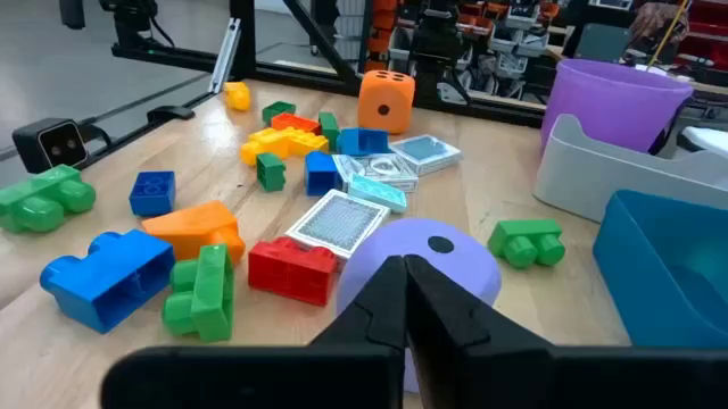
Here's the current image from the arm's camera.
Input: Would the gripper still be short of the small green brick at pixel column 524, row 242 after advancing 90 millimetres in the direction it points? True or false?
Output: true
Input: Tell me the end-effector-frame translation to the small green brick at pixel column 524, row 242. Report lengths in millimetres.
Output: 134 millimetres to the right, 94 millimetres down, 207 millimetres forward
